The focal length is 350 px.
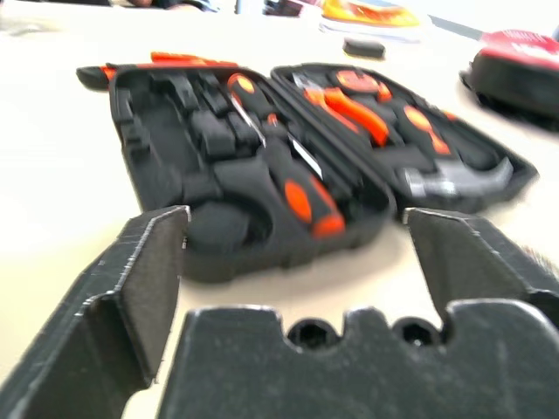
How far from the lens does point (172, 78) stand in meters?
0.317

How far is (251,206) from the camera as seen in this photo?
0.198m

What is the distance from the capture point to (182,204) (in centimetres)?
19.3

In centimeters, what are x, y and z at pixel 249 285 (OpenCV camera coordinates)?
(-1.3, 4.0, 17.2)

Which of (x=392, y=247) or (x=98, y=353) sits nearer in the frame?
(x=98, y=353)

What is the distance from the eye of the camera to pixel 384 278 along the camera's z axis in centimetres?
18.9

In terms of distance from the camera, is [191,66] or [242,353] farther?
[191,66]

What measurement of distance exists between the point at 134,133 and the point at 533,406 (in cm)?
23.1

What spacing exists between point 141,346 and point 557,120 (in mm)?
503

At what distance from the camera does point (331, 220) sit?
0.629ft

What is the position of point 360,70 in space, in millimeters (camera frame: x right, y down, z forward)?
(99, -158, 397)

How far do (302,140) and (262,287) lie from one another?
0.134m

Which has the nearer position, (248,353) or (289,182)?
(248,353)

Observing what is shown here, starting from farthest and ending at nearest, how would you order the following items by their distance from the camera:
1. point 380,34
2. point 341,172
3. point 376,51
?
point 380,34 > point 376,51 > point 341,172

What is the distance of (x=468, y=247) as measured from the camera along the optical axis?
2.88 inches

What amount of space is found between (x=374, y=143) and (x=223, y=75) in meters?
0.166

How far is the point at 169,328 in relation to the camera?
0.080 meters

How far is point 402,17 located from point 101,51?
1.909ft

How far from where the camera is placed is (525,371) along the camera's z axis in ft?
0.137

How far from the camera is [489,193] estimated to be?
0.797 feet

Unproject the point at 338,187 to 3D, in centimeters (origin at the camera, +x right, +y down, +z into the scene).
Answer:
(4.3, -1.3, 23.0)

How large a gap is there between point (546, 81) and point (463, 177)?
237 millimetres

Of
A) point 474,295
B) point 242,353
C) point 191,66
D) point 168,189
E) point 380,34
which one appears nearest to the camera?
point 242,353
